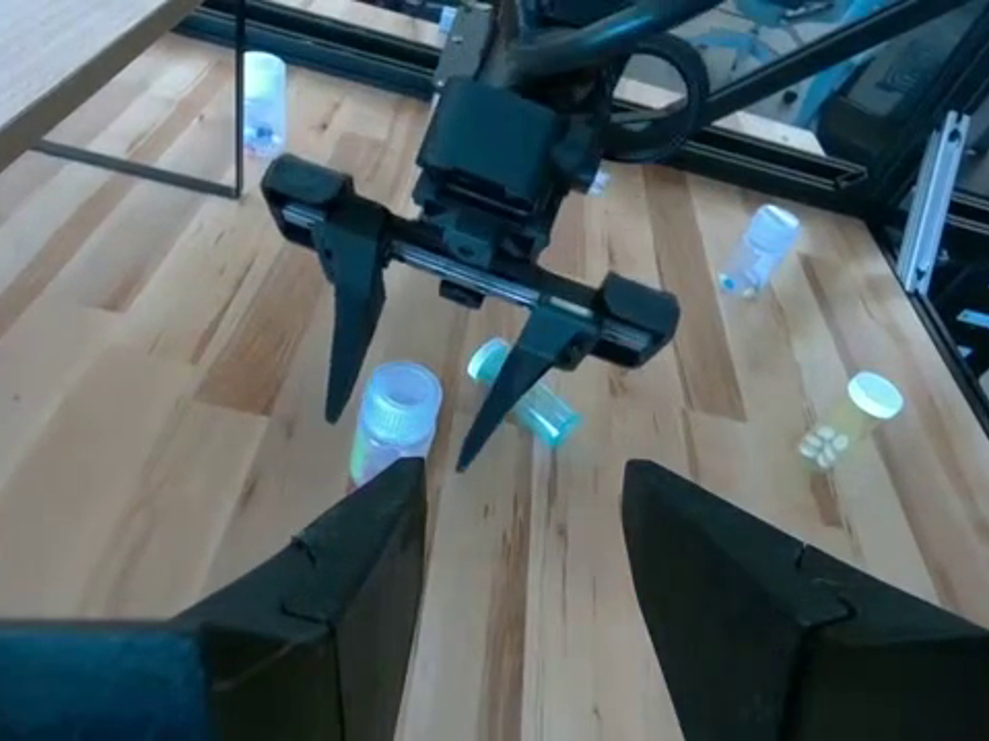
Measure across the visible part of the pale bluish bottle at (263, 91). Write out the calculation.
Physical size ≈ 6.9 cm
Edges: (263, 52), (263, 155)
Size in pixels = 155 − 52 = 103 px
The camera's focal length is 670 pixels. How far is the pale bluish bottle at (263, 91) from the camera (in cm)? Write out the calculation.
Distance = focal length × physical size ÷ size in pixels = 670 × 6.9 ÷ 103 = 44.9 cm
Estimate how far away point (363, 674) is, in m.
0.064
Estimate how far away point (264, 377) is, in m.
0.340
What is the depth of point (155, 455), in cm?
29.6
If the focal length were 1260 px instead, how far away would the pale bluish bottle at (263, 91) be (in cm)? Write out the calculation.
Distance = focal length × physical size ÷ size in pixels = 1260 × 6.9 ÷ 103 = 84.4 cm
